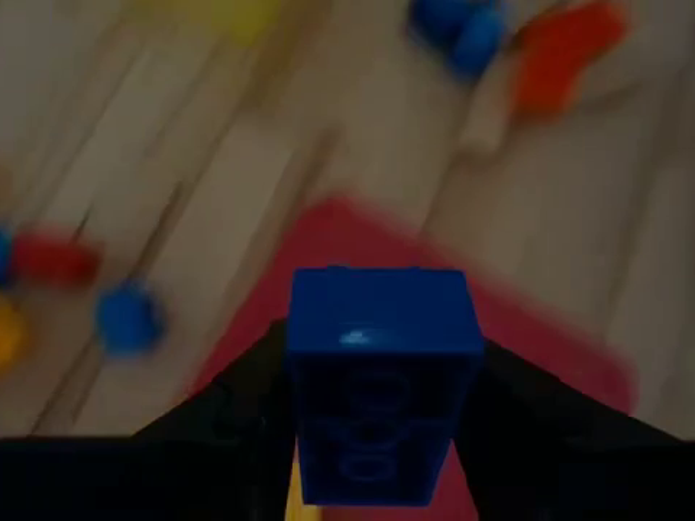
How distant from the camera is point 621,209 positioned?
32.7cm

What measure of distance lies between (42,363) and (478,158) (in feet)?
0.951

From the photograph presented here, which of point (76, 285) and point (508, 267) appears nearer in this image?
point (76, 285)

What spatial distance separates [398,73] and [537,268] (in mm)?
158

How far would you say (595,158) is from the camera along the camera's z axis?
0.330m

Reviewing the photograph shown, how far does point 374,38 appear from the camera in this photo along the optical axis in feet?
1.036

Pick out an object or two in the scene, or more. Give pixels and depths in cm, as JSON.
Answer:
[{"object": "small blue studded brick", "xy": [381, 368], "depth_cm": 8.1}]

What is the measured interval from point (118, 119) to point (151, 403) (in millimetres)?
168

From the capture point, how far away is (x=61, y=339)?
252mm

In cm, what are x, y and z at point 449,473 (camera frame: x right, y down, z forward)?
(6.0, 12.5, 27.5)

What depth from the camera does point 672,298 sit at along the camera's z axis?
323 mm

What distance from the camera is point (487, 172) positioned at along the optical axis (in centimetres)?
31.4

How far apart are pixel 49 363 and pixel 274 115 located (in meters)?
0.195

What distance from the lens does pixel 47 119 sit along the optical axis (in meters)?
0.270

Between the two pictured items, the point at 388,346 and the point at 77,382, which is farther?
the point at 77,382

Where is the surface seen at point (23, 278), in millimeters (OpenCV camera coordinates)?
(-168, 9, 235)

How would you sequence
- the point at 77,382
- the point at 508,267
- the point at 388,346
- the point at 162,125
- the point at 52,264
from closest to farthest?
1. the point at 388,346
2. the point at 52,264
3. the point at 77,382
4. the point at 162,125
5. the point at 508,267

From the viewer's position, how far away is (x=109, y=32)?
11.21 inches
